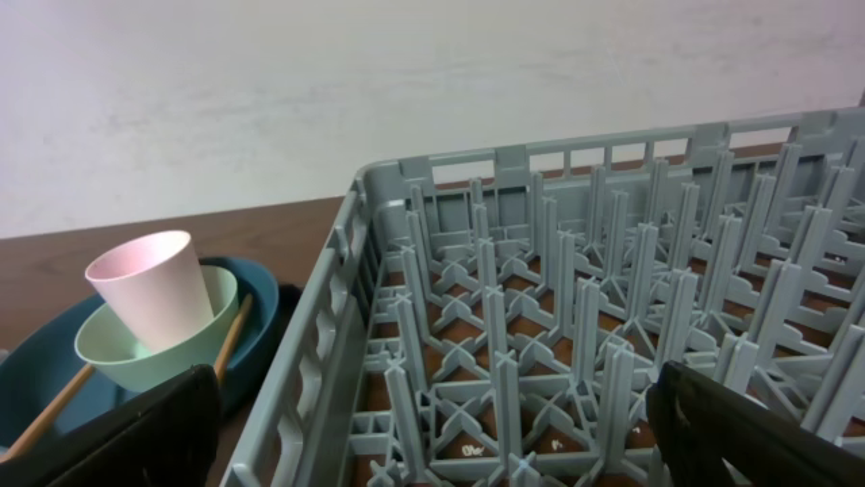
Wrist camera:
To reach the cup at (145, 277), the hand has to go left.
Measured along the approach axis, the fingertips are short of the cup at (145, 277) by 20.0 centimeters.
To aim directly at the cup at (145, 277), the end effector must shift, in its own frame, down.
